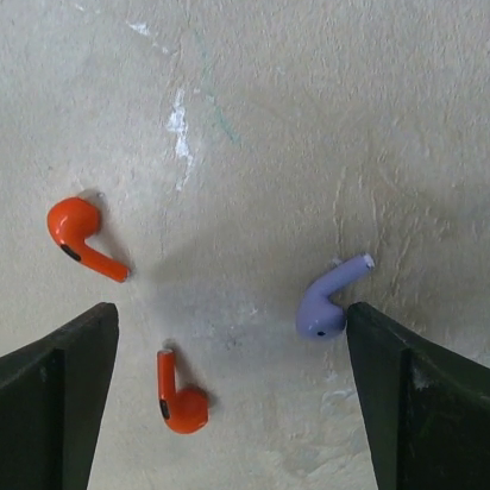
Which way should the camera pan to push the lilac earbud at pixel x=321, y=320 out of the frame as quickly as possible: right or left?
Options: right | left

left

Suppose another picture is butted against this photo's right edge. Is the red-orange earbud at pixel x=74, y=217 nearer that shared border than the opposite edge?
Options: no | yes

no

Should a hand pushing the red-orange earbud at pixel x=74, y=217 toward the gripper rest on its left side, camera's view?
Options: yes | no

yes

Looking at this photo's reflection in a mirror, which side of the picture is the lilac earbud at pixel x=321, y=320 on, right or left?
Options: right | left

left

